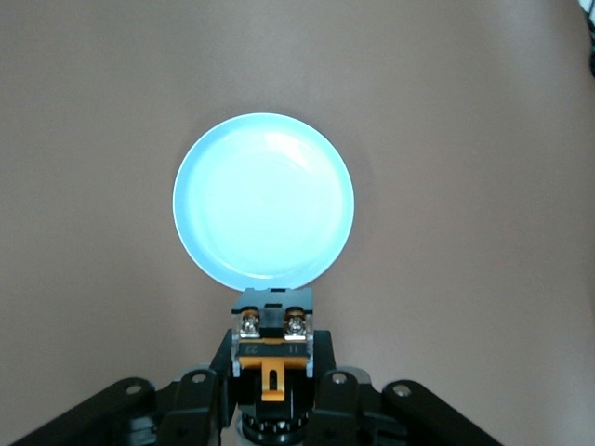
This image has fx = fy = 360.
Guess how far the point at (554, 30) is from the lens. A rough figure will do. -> 39 cm.
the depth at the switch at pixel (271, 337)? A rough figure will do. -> 13 cm.
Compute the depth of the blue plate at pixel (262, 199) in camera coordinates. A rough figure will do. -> 39 cm.
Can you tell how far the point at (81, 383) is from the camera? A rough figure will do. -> 40 cm.
